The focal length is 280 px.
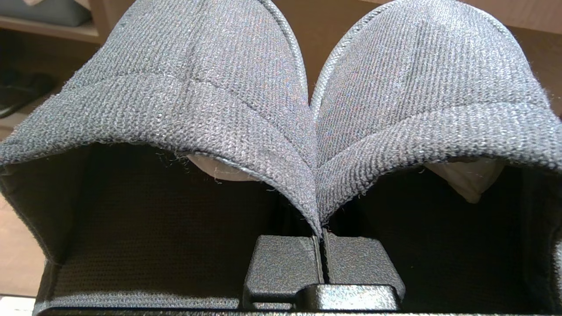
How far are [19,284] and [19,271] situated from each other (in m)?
0.033

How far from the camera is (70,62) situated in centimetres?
120.5

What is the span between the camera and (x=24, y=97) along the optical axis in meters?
0.988

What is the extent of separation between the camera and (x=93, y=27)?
707 mm

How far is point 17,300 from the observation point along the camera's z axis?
630 mm

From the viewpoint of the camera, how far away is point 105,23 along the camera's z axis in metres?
0.667

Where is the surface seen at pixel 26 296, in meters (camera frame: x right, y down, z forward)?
(-0.580, 0.315, 0.636)

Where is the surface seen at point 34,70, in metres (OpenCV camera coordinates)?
(-0.977, -0.344, 1.107)

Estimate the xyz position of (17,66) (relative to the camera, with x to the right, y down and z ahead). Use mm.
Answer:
(-1038, -360, 1104)

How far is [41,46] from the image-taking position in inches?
47.46

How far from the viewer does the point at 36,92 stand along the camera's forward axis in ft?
3.354

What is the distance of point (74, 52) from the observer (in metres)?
1.233

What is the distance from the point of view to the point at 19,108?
96.1cm
